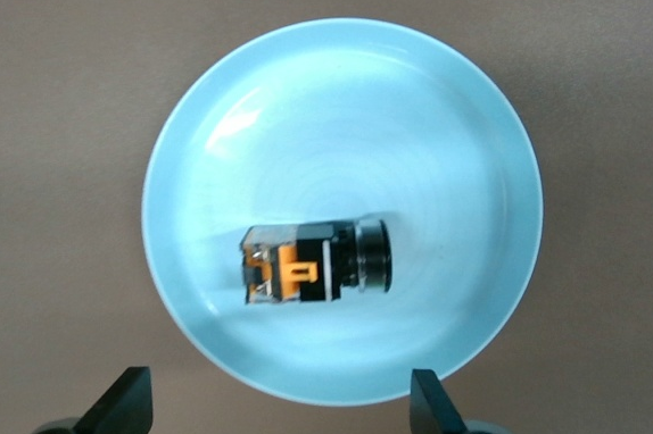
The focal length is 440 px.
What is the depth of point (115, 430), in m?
0.123
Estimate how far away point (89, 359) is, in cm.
25.1
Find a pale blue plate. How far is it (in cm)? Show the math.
Position in the image: (331, 118)
Edges: (142, 212), (542, 212)
Size in the image = 542 - 142 = 400 px
Real size: about 18.5 cm
Distance = focal length * real size / size in the image = 440 * 18.5 / 400 = 20.4 cm
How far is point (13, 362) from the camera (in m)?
0.253
